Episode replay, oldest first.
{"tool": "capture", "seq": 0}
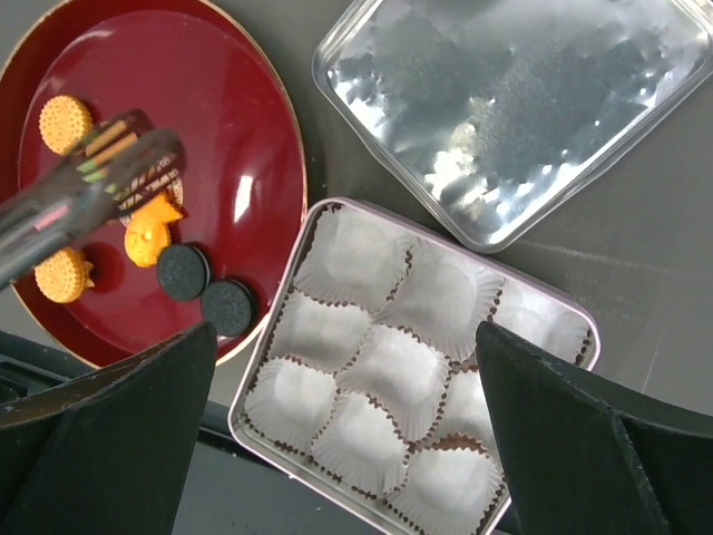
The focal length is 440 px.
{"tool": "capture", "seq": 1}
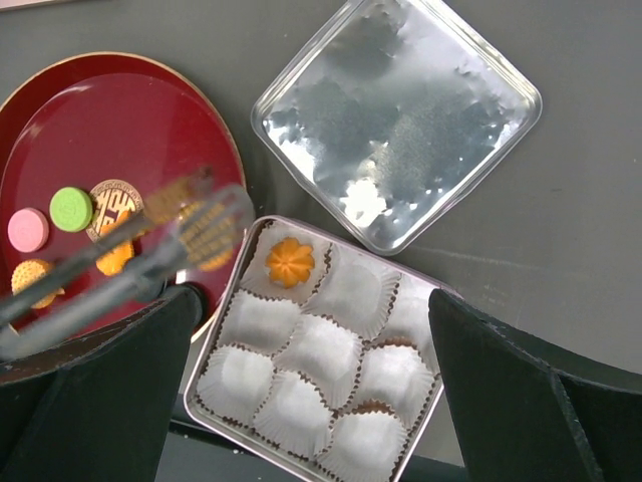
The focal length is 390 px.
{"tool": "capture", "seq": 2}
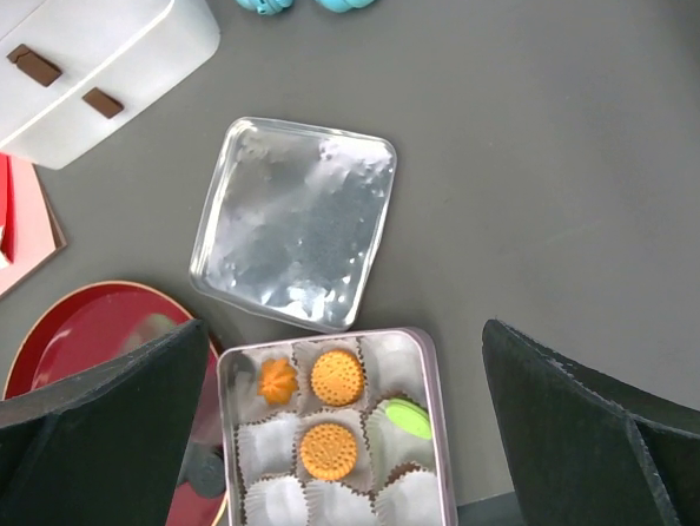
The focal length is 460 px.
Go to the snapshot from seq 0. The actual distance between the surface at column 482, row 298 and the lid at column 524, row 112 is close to 12.0 cm.
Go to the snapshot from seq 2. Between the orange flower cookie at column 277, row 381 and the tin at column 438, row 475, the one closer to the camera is the tin.
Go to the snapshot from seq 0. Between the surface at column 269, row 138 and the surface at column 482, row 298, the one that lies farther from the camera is the surface at column 269, row 138.
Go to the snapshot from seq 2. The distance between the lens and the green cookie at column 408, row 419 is 37.5 cm.
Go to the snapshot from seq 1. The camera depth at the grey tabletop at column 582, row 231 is 31.5 cm.
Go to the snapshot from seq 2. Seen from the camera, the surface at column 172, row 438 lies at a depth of 11.9 cm.
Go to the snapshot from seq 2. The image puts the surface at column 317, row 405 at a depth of 41.2 cm.
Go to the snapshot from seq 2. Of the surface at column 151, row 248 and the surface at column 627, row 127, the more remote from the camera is the surface at column 151, row 248.
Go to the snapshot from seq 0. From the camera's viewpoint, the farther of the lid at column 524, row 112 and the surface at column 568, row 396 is the lid at column 524, row 112.
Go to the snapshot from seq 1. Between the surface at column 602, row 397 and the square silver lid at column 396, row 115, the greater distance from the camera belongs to the square silver lid at column 396, row 115.
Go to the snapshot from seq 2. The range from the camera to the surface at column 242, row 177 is 47.7 cm.
